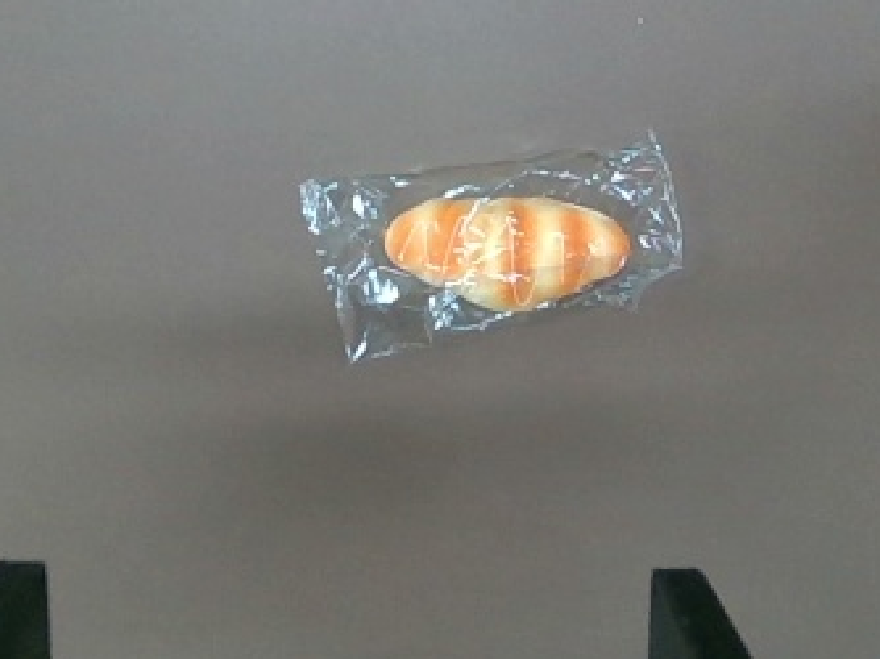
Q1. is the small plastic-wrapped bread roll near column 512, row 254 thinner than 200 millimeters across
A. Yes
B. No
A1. A. Yes

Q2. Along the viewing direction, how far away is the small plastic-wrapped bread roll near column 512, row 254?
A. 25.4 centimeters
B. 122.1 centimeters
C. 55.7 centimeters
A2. C. 55.7 centimeters

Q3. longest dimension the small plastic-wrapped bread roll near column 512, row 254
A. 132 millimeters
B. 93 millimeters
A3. A. 132 millimeters

